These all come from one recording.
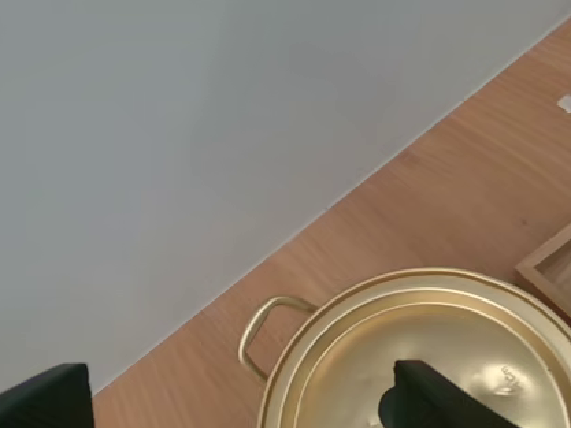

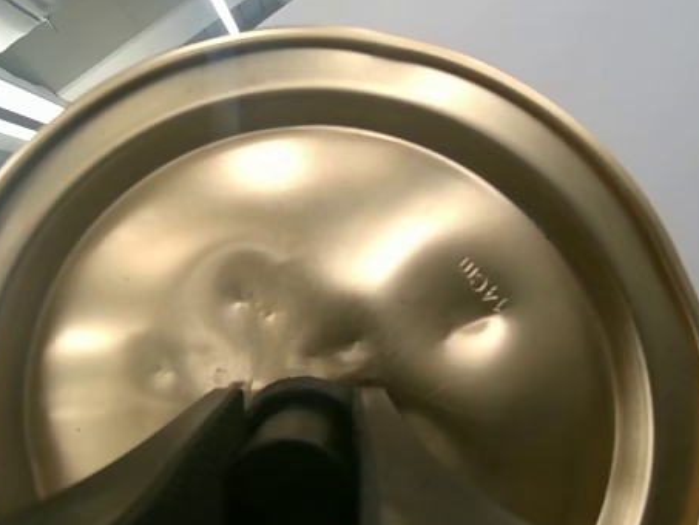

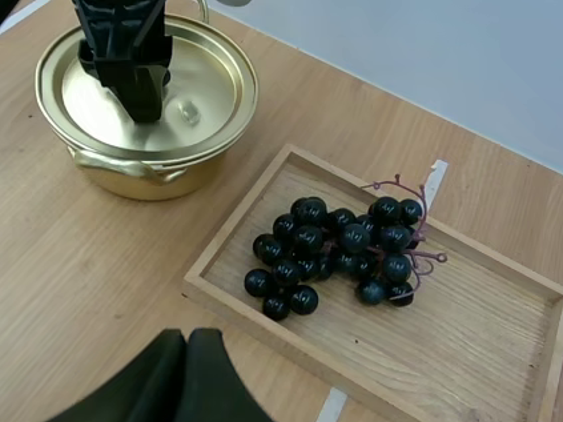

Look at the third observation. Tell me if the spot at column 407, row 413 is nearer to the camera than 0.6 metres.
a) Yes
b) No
a) Yes
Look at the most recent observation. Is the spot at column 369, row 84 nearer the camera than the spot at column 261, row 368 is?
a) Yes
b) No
b) No
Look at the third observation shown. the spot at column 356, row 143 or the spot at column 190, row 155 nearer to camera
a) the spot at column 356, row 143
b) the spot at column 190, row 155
b) the spot at column 190, row 155
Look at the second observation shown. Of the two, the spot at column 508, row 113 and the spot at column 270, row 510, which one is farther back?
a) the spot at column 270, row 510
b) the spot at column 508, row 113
b) the spot at column 508, row 113
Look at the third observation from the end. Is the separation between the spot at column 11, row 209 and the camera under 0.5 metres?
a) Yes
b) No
a) Yes
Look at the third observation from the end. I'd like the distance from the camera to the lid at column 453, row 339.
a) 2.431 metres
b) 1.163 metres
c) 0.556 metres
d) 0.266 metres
d) 0.266 metres
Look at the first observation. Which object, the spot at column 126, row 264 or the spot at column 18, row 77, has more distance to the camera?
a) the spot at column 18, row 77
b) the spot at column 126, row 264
b) the spot at column 126, row 264
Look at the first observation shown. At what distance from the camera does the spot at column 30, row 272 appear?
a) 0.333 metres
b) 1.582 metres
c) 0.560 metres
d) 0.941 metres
a) 0.333 metres
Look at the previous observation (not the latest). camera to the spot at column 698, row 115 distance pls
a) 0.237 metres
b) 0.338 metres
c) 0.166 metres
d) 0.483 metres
b) 0.338 metres
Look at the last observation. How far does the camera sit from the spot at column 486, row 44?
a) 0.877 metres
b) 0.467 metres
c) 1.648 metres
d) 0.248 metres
b) 0.467 metres
